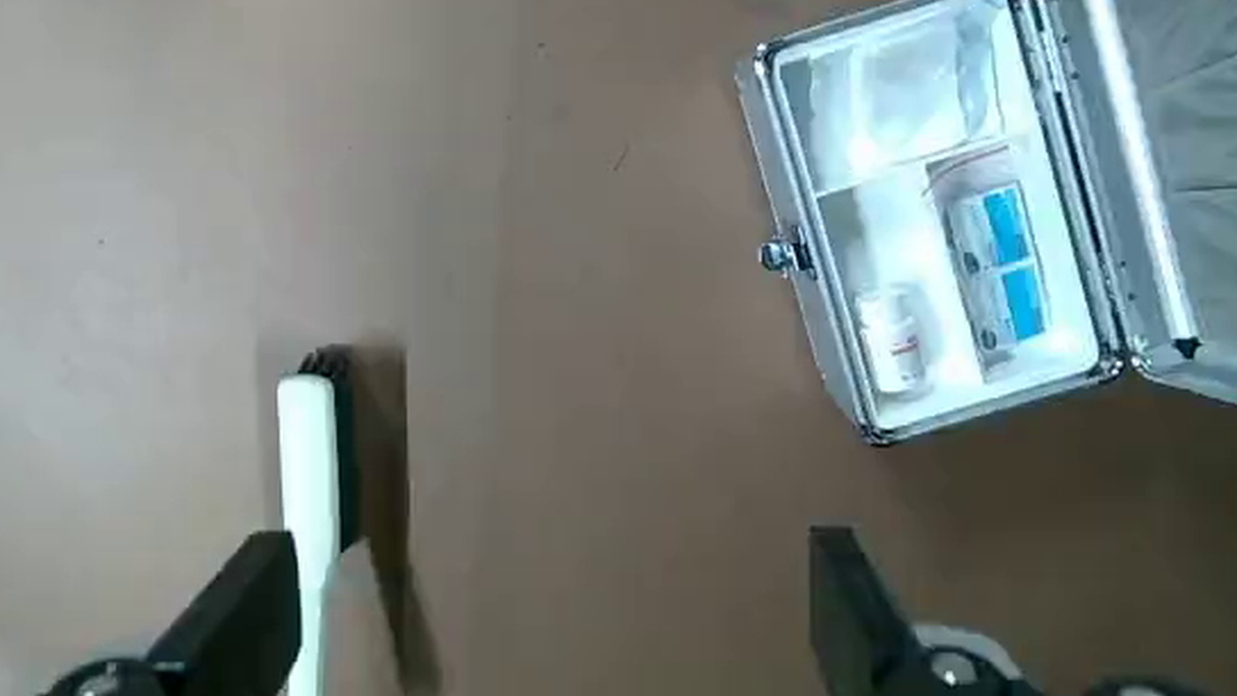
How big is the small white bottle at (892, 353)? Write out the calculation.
Real size ≈ 6.2 cm
Opposite edges: (881, 289), (899, 392)
Size in the image = sqrt((899 - 881)^2 + (392 - 289)^2) = 105 px
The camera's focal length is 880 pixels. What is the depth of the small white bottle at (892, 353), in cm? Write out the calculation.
Depth = focal length * real size / size in the image = 880 * 6.2 / 105 = 52.0 cm
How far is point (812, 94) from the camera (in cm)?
51.3
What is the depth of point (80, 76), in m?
0.63
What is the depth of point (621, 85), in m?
0.62
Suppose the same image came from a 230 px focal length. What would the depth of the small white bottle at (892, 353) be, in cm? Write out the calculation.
Depth = focal length * real size / size in the image = 230 * 6.2 / 105 = 13.6 cm
